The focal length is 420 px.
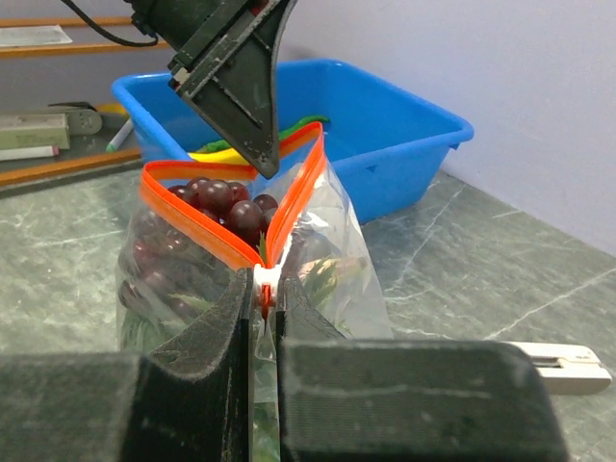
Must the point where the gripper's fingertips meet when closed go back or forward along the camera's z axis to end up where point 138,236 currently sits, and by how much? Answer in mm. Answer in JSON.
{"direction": "forward", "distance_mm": 67}

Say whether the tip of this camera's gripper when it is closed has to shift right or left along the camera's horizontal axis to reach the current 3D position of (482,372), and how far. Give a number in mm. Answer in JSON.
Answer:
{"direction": "right", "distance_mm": 27}

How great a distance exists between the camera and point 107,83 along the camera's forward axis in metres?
0.65

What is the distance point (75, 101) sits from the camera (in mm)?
640

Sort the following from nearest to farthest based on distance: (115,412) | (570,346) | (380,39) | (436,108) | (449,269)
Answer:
(115,412), (570,346), (449,269), (436,108), (380,39)

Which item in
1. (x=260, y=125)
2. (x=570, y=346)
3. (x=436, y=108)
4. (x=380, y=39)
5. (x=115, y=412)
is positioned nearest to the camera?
(x=115, y=412)

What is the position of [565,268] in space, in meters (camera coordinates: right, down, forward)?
(0.334, 0.048, 0.556)

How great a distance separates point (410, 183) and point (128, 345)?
0.42m

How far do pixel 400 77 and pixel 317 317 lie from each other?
699 mm

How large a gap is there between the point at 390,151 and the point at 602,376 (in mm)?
289

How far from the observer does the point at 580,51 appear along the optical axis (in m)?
0.54

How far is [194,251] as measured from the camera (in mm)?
189

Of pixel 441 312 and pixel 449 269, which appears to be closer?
pixel 441 312

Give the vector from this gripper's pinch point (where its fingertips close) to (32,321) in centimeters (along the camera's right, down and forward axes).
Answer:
(-23.8, 6.5, 21.7)

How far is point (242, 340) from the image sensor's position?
88 mm

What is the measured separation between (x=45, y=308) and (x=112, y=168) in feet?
0.85

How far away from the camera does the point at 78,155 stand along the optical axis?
567mm

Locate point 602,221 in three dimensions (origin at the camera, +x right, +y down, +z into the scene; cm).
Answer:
(40.6, -1.3, 59.3)

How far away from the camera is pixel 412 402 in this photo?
0.106 ft

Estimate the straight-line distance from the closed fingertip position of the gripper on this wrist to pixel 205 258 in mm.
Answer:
50

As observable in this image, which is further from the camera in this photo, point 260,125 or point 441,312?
point 441,312

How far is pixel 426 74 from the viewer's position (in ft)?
2.26

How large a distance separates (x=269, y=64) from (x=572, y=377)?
1.218ft

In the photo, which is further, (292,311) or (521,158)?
(521,158)

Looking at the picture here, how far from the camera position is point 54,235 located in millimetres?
457

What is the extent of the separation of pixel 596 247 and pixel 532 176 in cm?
13.1

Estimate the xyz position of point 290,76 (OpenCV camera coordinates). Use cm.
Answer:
(-3.0, -24.9, 67.1)
